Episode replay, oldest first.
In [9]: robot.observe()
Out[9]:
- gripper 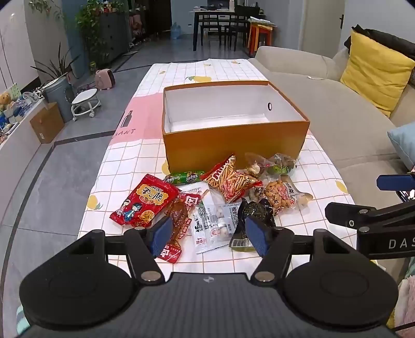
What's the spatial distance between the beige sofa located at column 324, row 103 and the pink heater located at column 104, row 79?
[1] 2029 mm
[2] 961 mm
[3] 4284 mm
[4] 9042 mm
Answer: 1
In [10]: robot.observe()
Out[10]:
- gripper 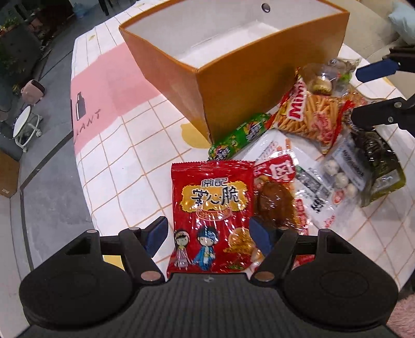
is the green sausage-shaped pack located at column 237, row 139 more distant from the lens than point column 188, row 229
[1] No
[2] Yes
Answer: 2
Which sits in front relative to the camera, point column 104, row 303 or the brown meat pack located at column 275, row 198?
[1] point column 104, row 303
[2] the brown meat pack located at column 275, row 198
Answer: 1
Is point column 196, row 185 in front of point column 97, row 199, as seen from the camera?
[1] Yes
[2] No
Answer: 1
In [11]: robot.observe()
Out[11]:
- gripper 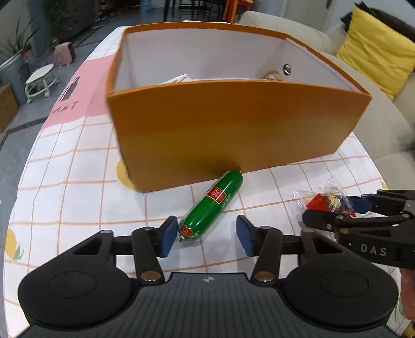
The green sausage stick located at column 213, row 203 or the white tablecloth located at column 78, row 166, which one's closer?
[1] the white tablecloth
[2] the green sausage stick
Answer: 2
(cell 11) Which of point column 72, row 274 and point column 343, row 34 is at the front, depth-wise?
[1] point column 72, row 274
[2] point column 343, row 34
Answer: 1
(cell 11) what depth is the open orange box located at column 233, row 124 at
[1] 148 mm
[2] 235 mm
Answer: 1
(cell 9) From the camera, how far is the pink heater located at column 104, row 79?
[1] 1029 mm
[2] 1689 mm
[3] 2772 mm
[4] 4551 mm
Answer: 2
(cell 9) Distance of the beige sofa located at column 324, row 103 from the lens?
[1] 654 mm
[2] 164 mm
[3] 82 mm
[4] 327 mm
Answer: 1
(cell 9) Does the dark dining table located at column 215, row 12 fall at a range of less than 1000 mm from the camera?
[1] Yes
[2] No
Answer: 2
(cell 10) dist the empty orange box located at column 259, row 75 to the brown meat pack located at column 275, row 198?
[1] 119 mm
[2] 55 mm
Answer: 1
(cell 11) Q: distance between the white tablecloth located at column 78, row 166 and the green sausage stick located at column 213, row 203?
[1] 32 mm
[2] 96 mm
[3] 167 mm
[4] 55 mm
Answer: 3
